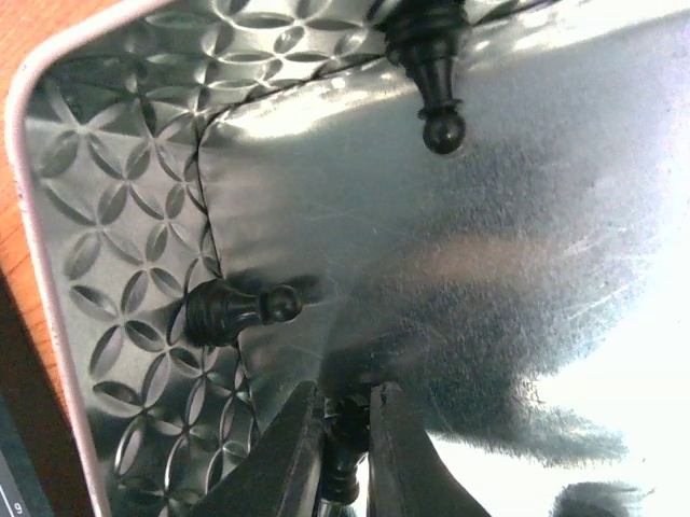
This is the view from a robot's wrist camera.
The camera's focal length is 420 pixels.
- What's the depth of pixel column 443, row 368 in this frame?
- ~3.7 inches
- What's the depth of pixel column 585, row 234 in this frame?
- ~3.2 inches
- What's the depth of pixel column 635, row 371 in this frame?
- ~3.3 inches
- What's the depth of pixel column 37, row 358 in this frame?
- ~5.4 inches
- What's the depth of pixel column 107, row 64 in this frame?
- ~2.6 inches
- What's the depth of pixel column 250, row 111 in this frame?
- ~3.9 inches
